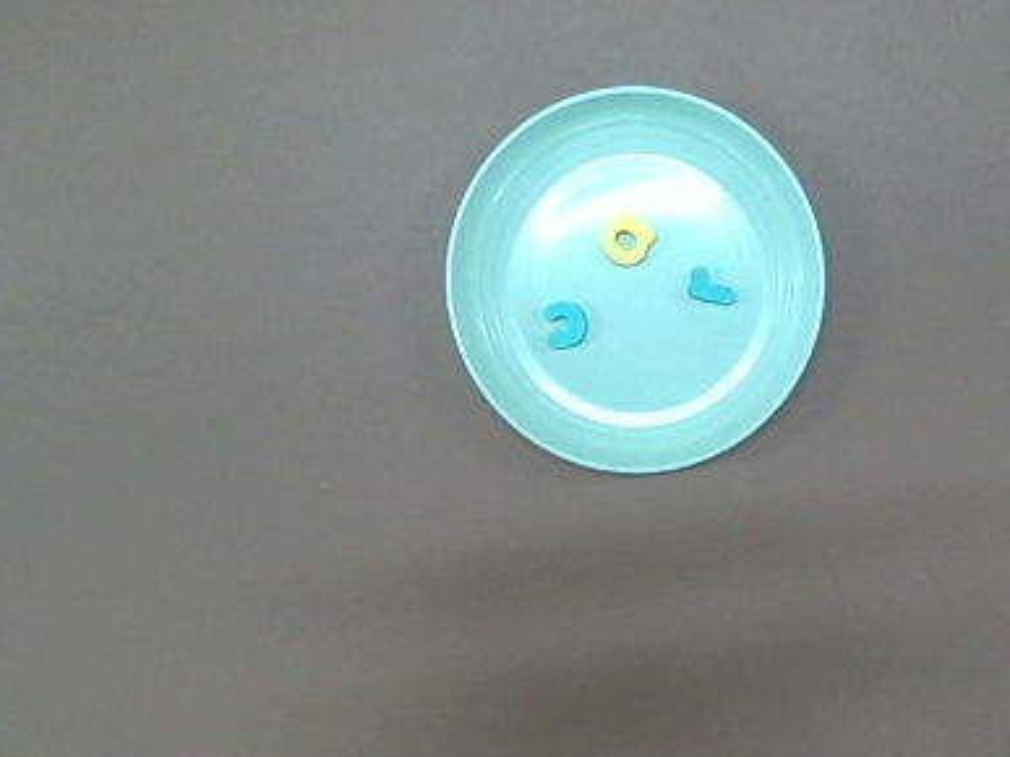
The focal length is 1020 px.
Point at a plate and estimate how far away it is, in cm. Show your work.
Position in the image: (638, 259)
Edge pixels: (635, 87), (635, 471)
Span in the image = 471 - 87 = 384 px
Physical span ~ 19.7 cm
Depth = focal length * physical span / span in the image = 1020 * 19.7 / 384 = 52.3 cm
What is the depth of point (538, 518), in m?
0.576
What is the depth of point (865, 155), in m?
0.536
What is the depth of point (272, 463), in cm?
57.0
